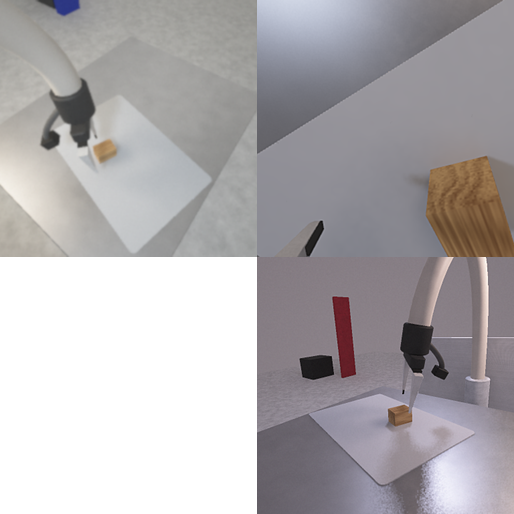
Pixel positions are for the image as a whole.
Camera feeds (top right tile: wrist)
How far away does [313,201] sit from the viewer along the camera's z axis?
17.4 centimetres

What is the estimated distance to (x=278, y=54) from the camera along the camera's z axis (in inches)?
4.85

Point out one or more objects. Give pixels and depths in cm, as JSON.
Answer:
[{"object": "block", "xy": [468, 210], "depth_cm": 9.3}]

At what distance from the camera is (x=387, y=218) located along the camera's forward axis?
0.16 metres

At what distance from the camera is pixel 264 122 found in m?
0.15

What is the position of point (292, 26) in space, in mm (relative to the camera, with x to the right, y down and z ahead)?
(-46, -51, 114)

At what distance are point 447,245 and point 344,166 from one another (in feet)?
0.27

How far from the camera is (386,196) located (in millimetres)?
152

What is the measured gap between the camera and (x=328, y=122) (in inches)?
5.27

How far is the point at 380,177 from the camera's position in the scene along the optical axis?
14.5 centimetres

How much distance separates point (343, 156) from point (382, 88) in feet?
0.18

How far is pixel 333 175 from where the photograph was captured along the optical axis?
0.15 metres

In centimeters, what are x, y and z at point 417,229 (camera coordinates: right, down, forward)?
(2.6, 8.0, 16.2)
